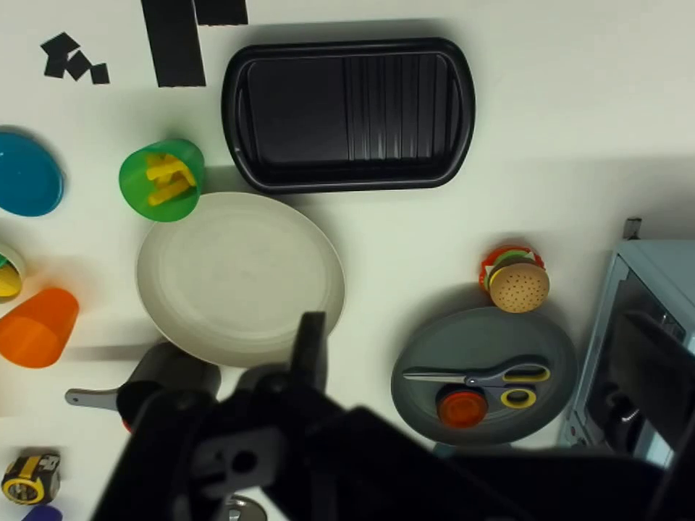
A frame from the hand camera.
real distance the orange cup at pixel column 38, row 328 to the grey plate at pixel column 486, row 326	541 millimetres
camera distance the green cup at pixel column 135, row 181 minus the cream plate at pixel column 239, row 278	-126 millimetres
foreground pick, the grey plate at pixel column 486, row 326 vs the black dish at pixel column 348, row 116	The black dish
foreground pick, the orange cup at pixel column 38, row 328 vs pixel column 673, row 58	Pixel column 673, row 58
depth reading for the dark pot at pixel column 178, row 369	673 millimetres
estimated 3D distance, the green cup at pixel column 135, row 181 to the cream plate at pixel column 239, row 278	180 millimetres
